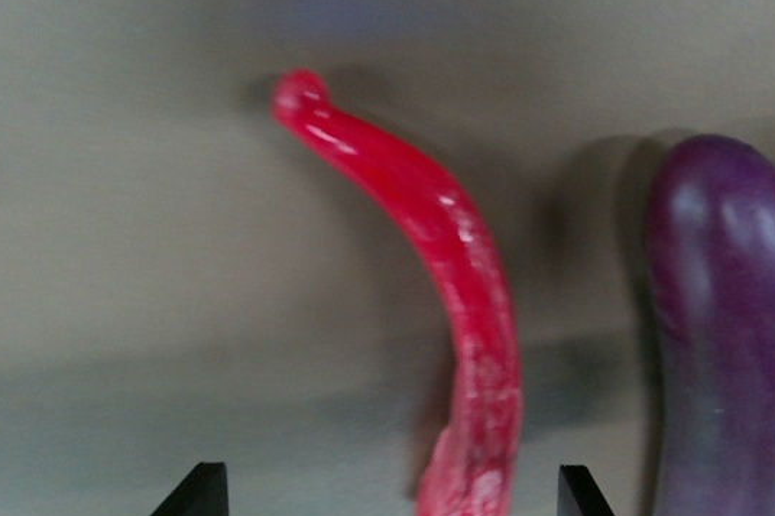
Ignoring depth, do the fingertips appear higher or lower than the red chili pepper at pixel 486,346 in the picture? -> lower
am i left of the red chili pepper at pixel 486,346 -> yes
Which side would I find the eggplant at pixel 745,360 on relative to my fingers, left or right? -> right
